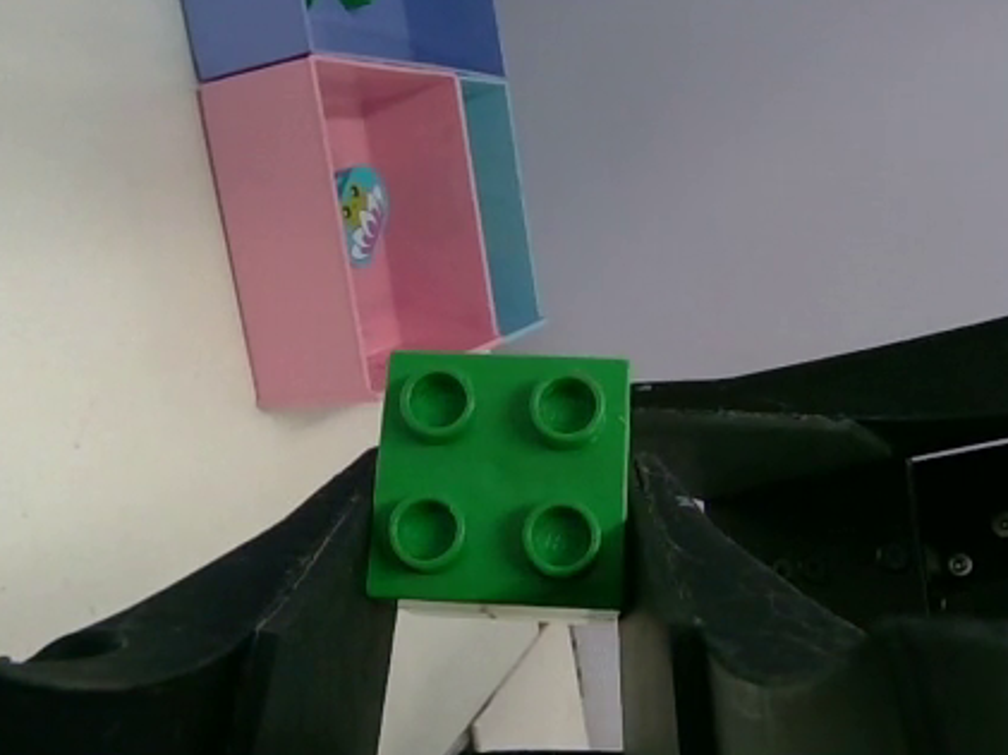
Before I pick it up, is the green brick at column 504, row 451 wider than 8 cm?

no

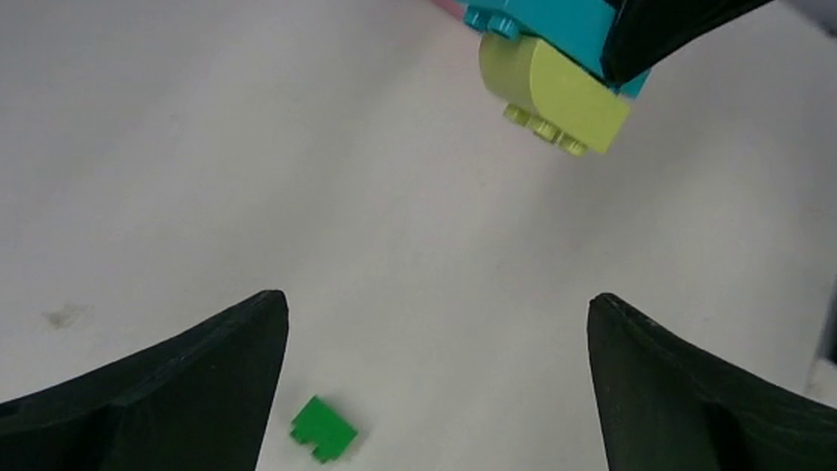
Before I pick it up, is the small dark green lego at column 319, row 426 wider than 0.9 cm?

yes

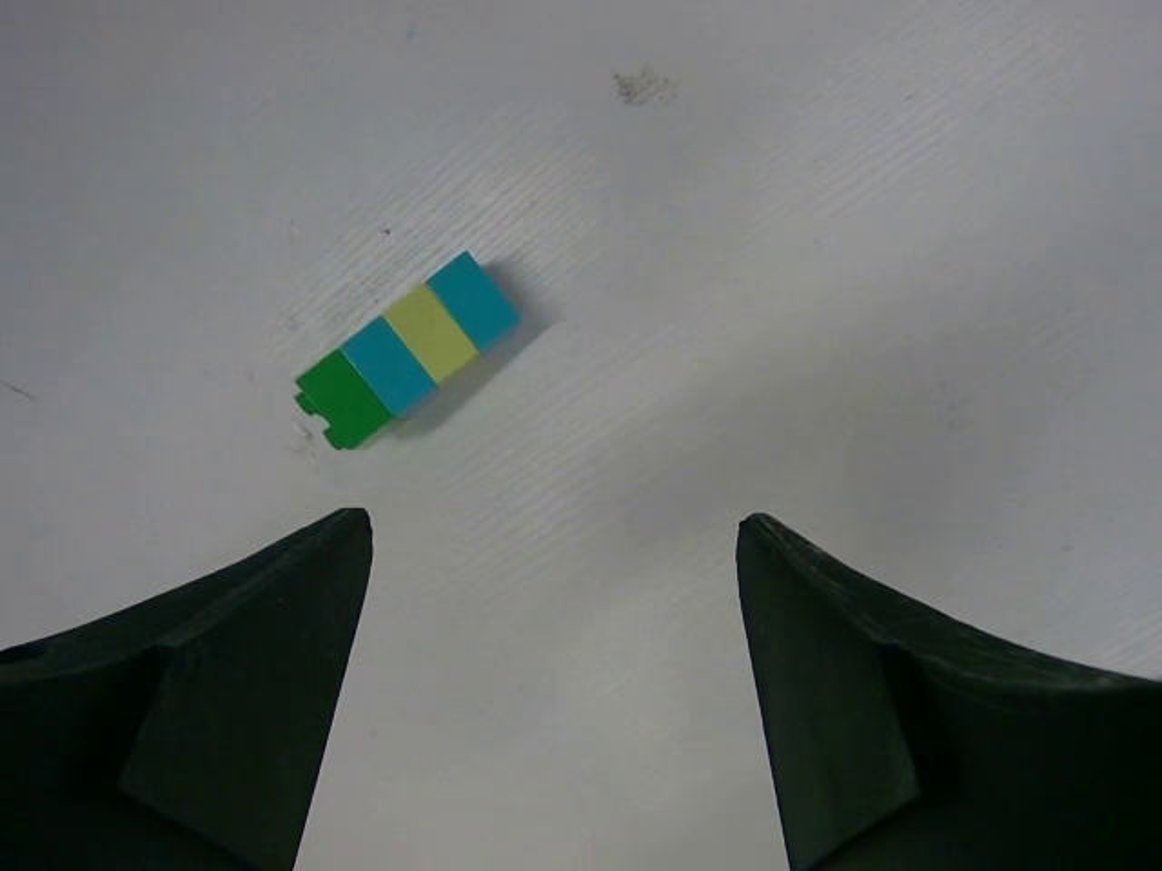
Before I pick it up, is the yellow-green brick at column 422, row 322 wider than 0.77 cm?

yes

